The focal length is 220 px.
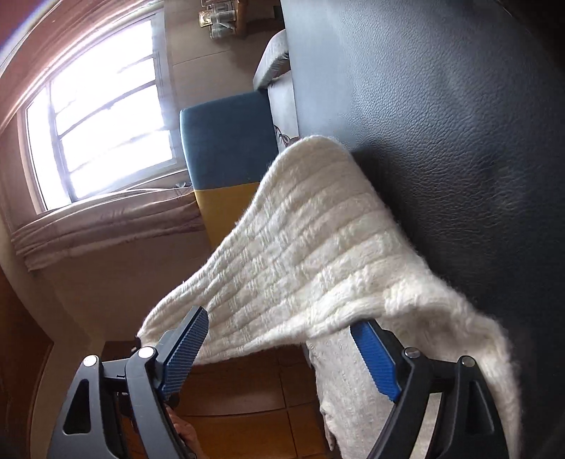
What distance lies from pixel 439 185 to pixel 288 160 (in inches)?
3.42

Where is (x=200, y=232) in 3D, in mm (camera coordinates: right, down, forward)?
(-474, -85, 1278)

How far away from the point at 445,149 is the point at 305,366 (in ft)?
5.515

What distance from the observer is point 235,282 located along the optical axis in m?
0.148

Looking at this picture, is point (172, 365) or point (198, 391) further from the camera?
point (198, 391)

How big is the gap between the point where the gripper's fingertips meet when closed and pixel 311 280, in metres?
0.026

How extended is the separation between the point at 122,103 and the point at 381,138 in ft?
4.835

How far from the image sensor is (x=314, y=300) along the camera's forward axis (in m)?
0.121

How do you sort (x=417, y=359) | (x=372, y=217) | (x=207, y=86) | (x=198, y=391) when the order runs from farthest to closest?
(x=198, y=391) → (x=207, y=86) → (x=372, y=217) → (x=417, y=359)

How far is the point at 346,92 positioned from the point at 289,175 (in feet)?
0.265

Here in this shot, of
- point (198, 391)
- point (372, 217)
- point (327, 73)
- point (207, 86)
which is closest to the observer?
point (372, 217)

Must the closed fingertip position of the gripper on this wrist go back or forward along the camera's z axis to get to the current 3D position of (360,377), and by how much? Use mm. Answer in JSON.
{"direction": "forward", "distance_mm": 54}

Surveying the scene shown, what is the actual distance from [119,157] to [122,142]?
107 mm

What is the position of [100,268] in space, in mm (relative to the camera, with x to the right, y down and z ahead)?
(-1295, 165, 1189)

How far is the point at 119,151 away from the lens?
0.994 m

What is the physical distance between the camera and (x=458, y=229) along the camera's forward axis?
66 mm

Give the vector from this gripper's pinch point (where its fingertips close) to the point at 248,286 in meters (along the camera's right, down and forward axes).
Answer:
(-0.021, -0.009, 0.016)

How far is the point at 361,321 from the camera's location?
0.325 feet

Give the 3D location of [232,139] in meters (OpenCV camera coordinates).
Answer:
(-0.182, -0.430, 0.790)

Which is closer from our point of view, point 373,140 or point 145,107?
point 373,140

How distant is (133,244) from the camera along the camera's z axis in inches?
46.57

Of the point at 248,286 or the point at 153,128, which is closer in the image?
the point at 248,286

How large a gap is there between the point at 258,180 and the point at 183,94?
26.99 inches

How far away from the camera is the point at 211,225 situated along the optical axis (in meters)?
1.024

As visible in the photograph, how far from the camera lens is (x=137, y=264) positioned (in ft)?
4.151

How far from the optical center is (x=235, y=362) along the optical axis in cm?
154.8

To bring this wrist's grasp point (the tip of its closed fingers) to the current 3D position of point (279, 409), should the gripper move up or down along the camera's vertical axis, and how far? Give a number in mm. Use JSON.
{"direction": "down", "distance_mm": 1084}
